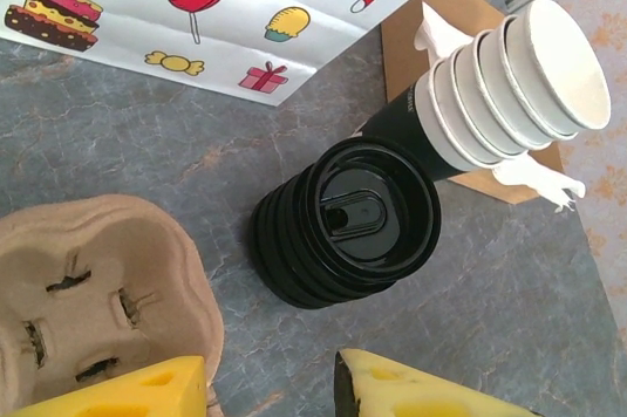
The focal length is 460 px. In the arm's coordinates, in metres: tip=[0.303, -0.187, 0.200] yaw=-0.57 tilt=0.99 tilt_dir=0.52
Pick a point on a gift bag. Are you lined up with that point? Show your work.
Gift bag: pixel (237, 9)
Where the gripper would land if lowered vertically: (67, 387)
Gap right in the image ~ 0.045 m
Gap up in the image ~ 0.202 m
Image right, in the arm's axes = (cos(yaw), sin(yaw)) = (cos(-0.57), sin(-0.57)) = (0.842, -0.540)
Image up, in the arm's axes = (-sin(yaw), cos(yaw)) = (0.540, 0.842)
Move = gap right * image right + gap up * image up = 0.045 * (0.842, -0.540) + 0.202 * (0.540, 0.842) = (0.147, 0.146) m
Goal = tip + move = (0.303, -0.187) + (0.147, 0.146) = (0.450, -0.041) m
Distance to move = sqrt(0.147**2 + 0.146**2) = 0.207 m
Lined up (within 0.02 m)? 0.207 >= 0.02, so no
